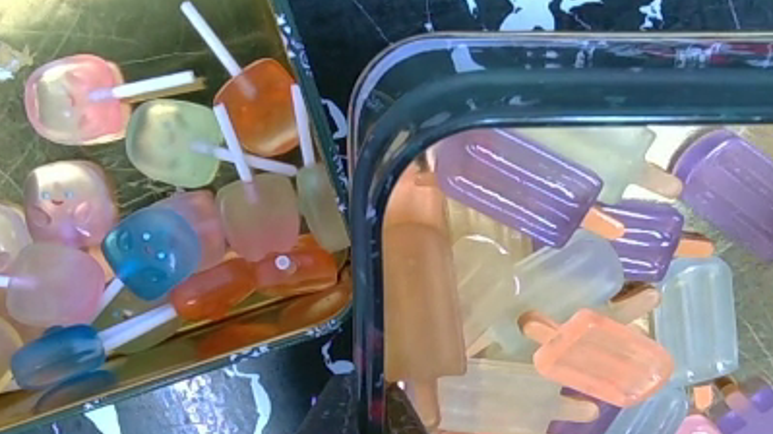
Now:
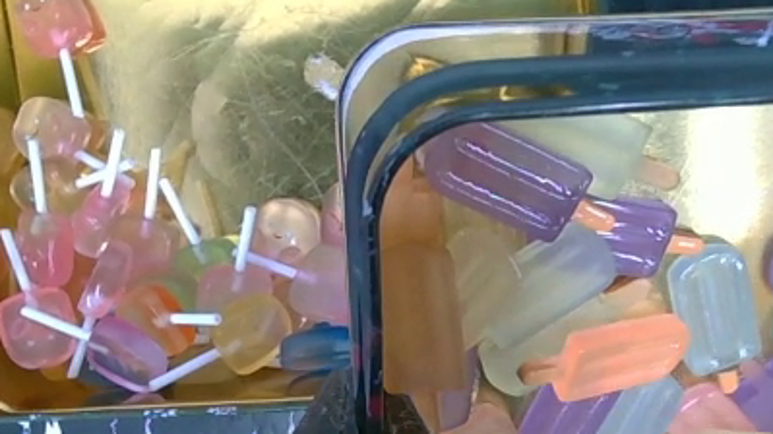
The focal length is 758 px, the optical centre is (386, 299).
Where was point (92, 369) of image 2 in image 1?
out of view
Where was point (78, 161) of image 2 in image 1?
out of view
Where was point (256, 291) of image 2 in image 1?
out of view
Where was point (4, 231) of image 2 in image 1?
out of view
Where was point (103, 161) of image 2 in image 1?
out of view
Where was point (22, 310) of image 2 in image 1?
out of view
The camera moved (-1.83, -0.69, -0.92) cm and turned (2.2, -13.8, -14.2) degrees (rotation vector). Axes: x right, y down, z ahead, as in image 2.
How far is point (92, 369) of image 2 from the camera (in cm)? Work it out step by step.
Same point in image 1: out of view, so can't triangulate
Depth ≈ 21.7 cm
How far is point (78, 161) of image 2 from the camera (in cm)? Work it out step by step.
Same point in image 1: out of view, so can't triangulate
Depth ≈ 23.2 cm
